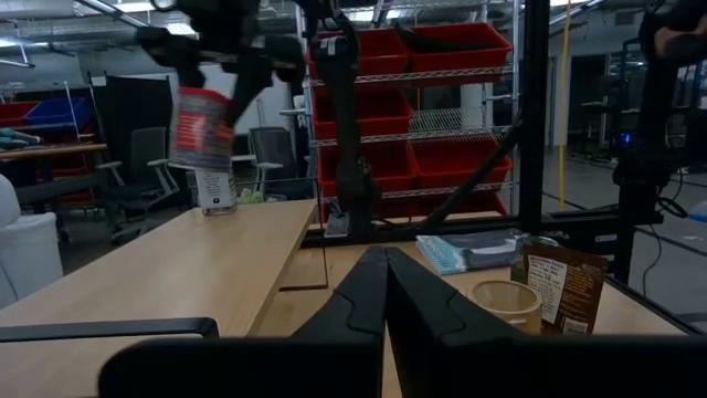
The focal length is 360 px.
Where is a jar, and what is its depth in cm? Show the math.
Location: (203, 125)
Edges: (199, 167), (209, 89)
Apparent size = sqrt((209 - 199)^2 + (167 - 89)^2) = 79 px
Real size: about 8.3 cm
Depth = focal length * real size / apparent size = 360 * 8.3 / 79 = 37.8 cm
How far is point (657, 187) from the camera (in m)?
0.710
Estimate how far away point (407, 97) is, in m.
2.168
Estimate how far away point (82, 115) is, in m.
3.849
